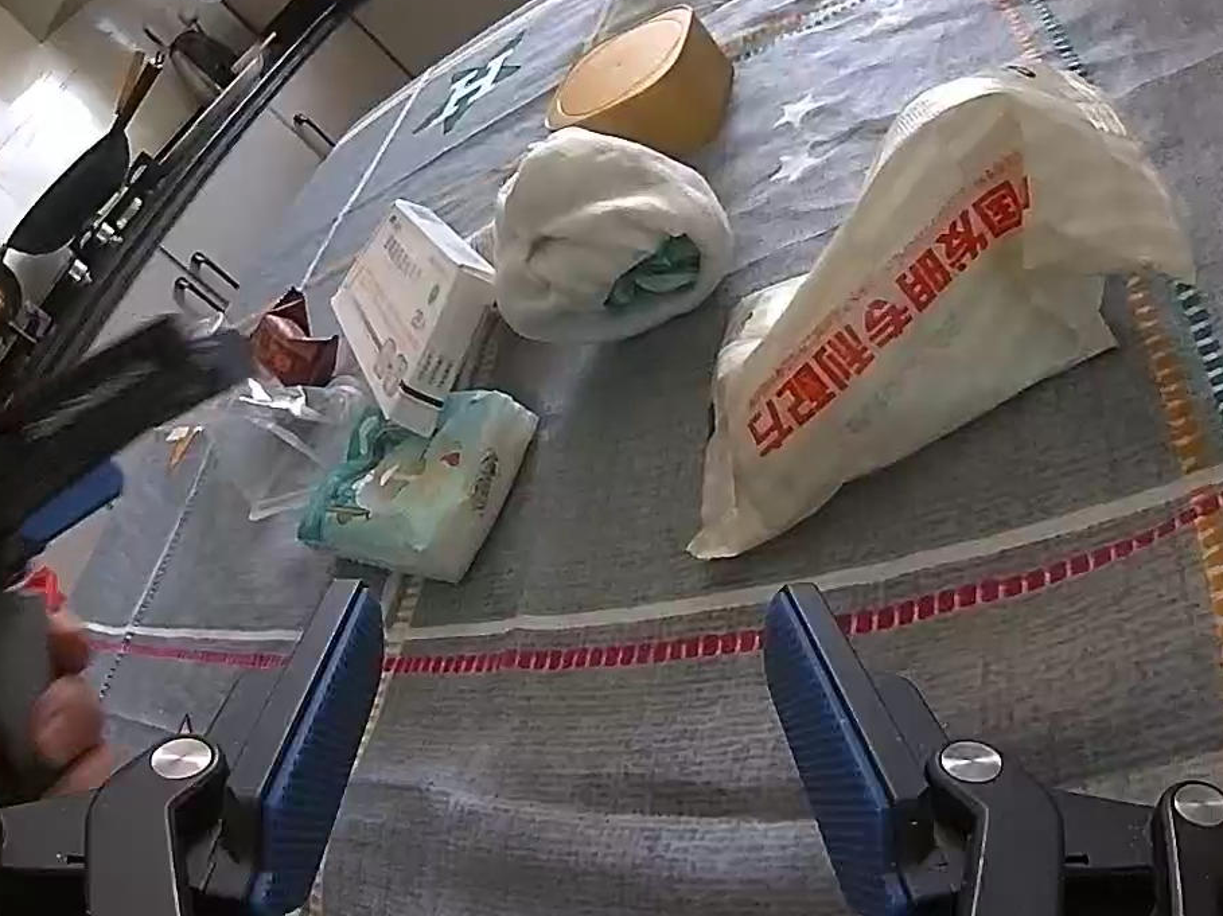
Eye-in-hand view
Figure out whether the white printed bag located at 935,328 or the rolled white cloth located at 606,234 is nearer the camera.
white printed bag
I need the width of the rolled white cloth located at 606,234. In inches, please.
2.4
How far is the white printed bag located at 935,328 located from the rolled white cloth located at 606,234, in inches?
3.5
